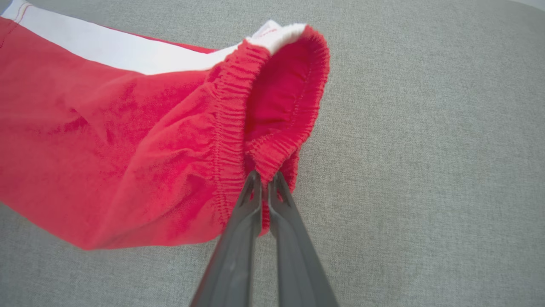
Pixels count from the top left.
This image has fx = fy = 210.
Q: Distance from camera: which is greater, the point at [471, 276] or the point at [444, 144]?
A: The point at [444, 144] sits farther back.
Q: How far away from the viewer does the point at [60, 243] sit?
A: That's 14.1 centimetres.
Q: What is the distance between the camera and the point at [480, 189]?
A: That's 15.1 centimetres.
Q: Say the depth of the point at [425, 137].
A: The depth is 16.3 centimetres.
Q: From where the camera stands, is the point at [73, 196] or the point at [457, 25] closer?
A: The point at [73, 196] sits closer.
